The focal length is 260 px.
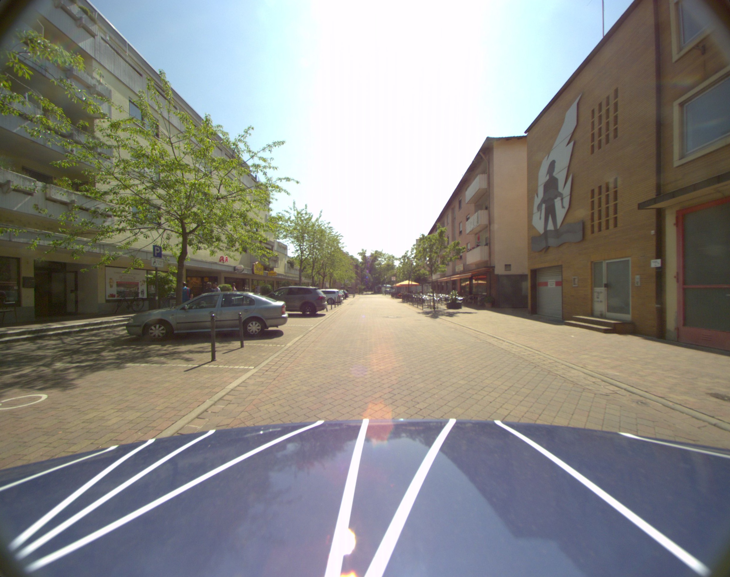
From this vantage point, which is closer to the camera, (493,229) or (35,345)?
(35,345)

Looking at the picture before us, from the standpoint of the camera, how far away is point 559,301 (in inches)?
472

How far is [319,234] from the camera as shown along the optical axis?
26.4 metres

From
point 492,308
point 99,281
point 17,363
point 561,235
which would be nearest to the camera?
point 17,363

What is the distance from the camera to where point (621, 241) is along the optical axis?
27.3 ft

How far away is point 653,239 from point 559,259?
13.7 feet

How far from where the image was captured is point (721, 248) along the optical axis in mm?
5753

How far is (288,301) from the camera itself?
45.2 ft

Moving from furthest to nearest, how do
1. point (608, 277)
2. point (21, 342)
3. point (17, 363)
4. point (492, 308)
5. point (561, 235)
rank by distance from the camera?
point (492, 308) → point (561, 235) → point (608, 277) → point (21, 342) → point (17, 363)

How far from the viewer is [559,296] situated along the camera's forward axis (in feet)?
39.6

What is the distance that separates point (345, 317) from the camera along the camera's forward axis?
14568mm

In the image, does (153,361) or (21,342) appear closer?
(153,361)

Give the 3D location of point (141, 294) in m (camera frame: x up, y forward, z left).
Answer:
(-0.17, 14.59, 12.78)

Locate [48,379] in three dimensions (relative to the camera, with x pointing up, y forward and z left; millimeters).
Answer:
(-1625, 4715, 5840)

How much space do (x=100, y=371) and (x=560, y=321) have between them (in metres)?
15.9

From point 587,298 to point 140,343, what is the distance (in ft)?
49.8

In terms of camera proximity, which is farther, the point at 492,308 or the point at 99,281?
the point at 492,308

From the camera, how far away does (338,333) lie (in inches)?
384

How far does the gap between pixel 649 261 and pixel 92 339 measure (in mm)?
17211

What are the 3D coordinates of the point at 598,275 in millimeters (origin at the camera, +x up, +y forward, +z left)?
(589, 9424, -8534)

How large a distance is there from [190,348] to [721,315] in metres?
13.1

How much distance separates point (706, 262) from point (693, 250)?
44 cm

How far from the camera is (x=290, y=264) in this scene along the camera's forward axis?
4046 centimetres
